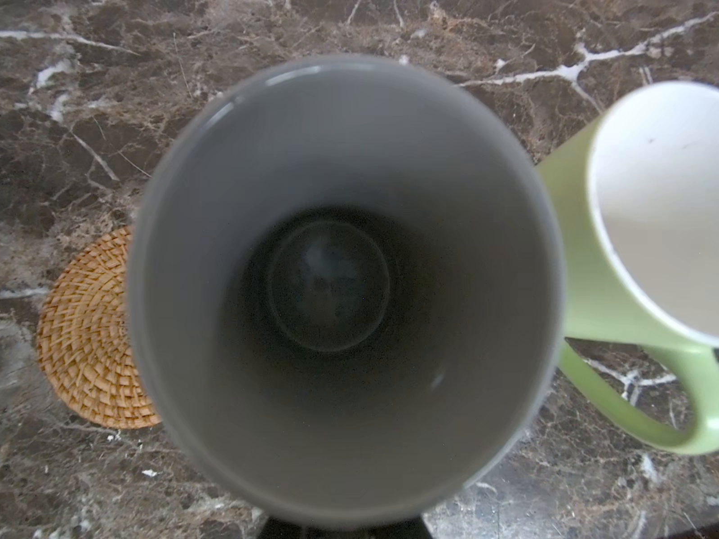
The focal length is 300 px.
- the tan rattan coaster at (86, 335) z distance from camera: 6.3 in
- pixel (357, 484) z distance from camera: 2.4 in
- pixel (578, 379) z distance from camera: 6.0 in
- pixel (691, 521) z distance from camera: 7.7 in
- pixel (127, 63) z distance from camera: 7.8 in
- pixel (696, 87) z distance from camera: 4.4 in
